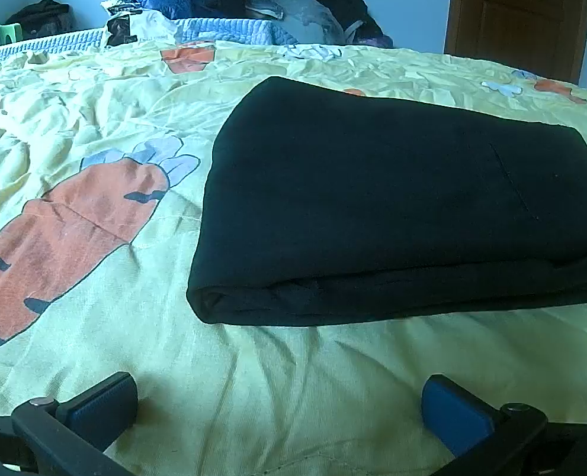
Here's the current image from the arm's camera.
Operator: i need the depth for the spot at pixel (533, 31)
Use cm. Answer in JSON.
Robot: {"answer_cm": 208.4}
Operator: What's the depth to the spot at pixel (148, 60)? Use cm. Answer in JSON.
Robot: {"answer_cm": 59.3}
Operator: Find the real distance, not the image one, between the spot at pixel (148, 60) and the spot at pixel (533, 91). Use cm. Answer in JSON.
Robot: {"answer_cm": 55.9}
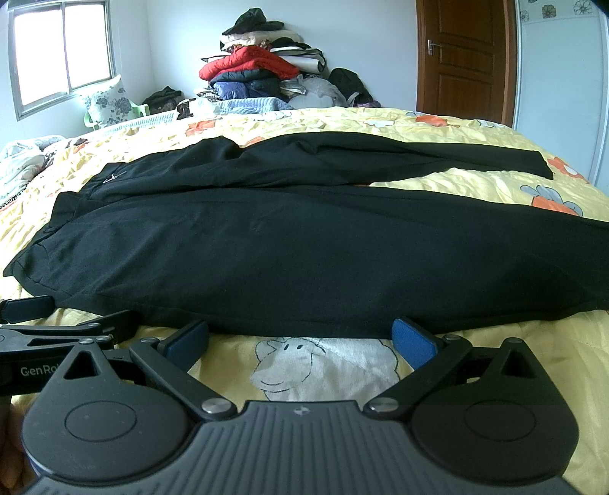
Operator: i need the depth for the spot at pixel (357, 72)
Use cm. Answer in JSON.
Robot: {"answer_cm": 202.3}
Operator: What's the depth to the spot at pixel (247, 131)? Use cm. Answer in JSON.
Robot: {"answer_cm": 53.4}
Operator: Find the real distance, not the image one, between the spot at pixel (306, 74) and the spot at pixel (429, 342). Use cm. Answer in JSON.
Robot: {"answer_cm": 227.2}
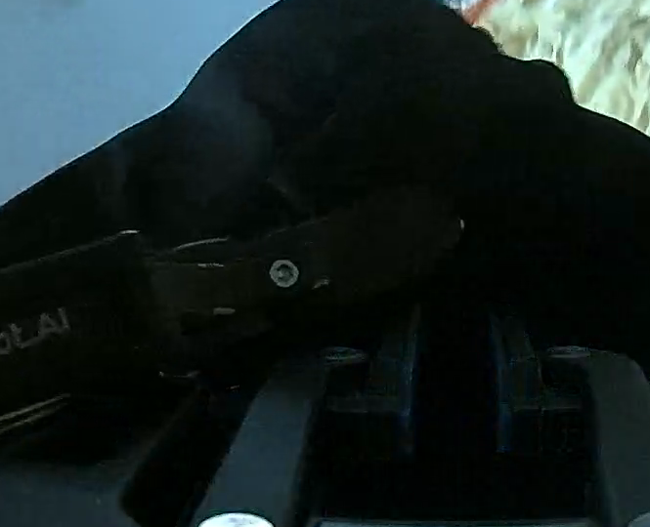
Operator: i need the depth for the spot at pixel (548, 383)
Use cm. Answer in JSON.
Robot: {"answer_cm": 9.2}
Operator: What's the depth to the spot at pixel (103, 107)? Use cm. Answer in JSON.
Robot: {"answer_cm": 209.8}
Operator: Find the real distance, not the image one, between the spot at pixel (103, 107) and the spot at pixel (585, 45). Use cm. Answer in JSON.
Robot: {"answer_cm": 182.4}
